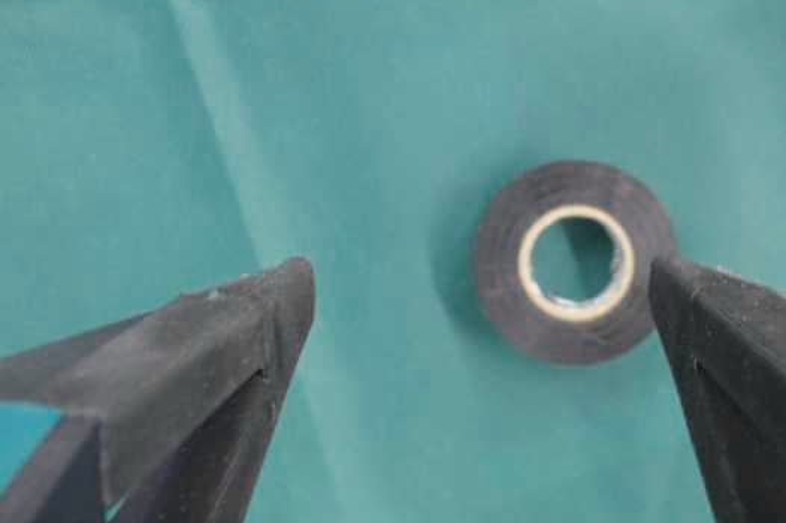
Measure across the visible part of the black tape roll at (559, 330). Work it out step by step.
Real size ~ 6.5 cm
Edge pixels: (542, 357), (598, 163)
Apparent size = sqrt((598 - 542)**2 + (357 - 163)**2) = 202 px
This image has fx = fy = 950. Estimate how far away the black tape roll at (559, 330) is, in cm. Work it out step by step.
Depth = focal length * real size / apparent size = 950 * 6.5 / 202 = 30.6 cm
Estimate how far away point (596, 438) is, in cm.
32.8
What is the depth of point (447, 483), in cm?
32.8
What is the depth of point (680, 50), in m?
0.319
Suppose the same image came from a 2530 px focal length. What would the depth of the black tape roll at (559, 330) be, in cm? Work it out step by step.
Depth = focal length * real size / apparent size = 2530 * 6.5 / 202 = 81.4 cm
